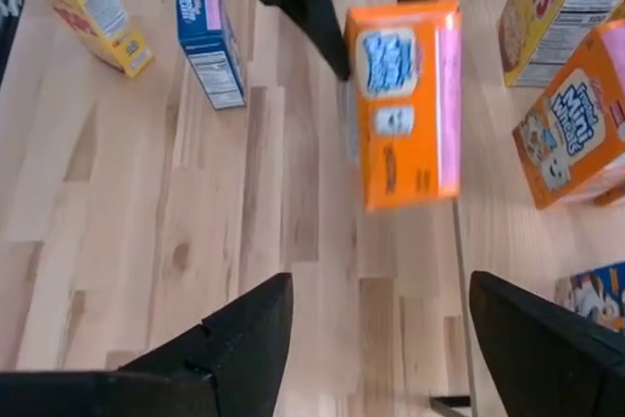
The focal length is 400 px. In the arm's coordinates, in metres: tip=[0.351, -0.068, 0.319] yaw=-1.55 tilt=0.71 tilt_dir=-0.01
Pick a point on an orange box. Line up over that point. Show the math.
Orange box: at (408, 104)
Spot straight below the gripper: (350, 343)
Offset right in the image ~ 0.010 m
Offset up in the image ~ 0.067 m
Image right, in the arm's axes = (cos(yaw), sin(yaw)) = (cos(-1.55), sin(-1.55)) = (0.021, -1.000)
Image up, in the arm's axes = (-sin(yaw), cos(yaw)) = (1.000, 0.021)
Move = offset right * image right + offset up * image up = 0.010 * (0.021, -1.000) + 0.067 * (1.000, 0.021) = (0.067, -0.009) m
Target = tip + move = (0.351, -0.068) + (0.067, -0.009) = (0.418, -0.077) m
Length of the move = sqrt(0.067**2 + (-0.009)**2) = 0.068 m
Lined up before the move (within 0.02 m)? 0.068 >= 0.02, so no
